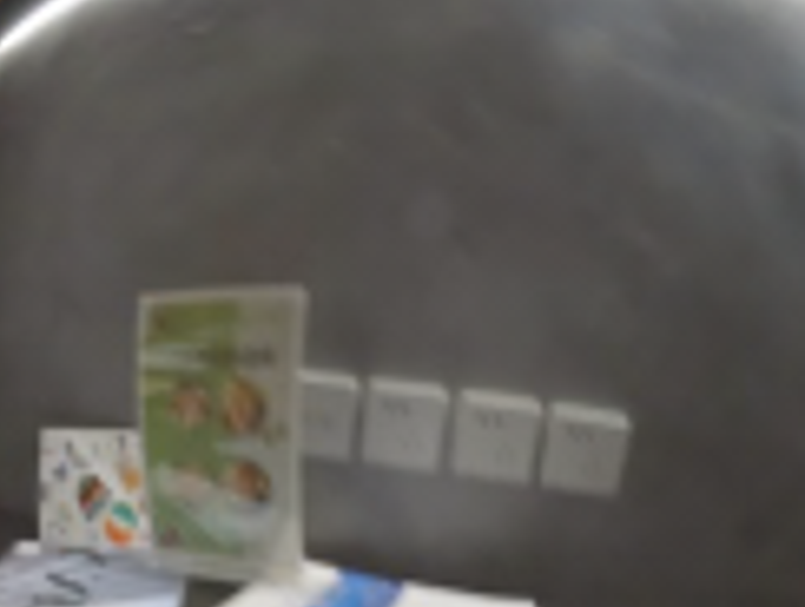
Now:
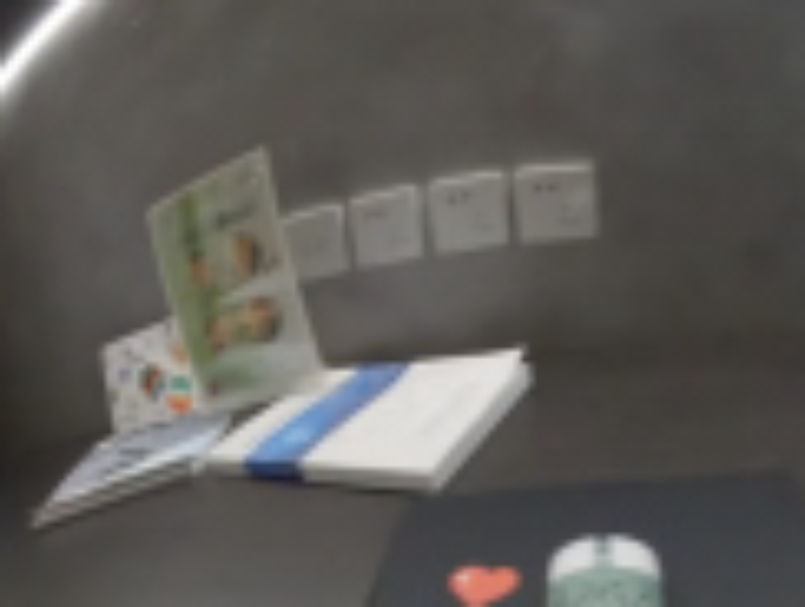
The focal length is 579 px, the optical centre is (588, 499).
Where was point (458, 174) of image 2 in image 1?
[492, 393]
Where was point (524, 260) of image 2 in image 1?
[539, 503]
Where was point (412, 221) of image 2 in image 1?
[434, 428]
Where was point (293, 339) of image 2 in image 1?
[277, 520]
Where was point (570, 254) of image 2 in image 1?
[586, 506]
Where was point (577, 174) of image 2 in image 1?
[612, 429]
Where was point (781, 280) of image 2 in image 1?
[767, 559]
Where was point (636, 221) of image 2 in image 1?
[656, 486]
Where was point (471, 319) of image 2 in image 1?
[468, 548]
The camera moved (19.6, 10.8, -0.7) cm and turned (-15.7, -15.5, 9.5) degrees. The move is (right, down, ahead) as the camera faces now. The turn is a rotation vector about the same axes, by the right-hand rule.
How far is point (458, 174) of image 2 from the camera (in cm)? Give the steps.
Match in image 1: (492, 393)
Lens distortion: too large to triangulate
Depth ≈ 62.9 cm
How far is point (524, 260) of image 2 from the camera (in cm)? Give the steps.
Match in image 1: (539, 503)
Lens distortion: too large to triangulate
Depth ≈ 69.1 cm
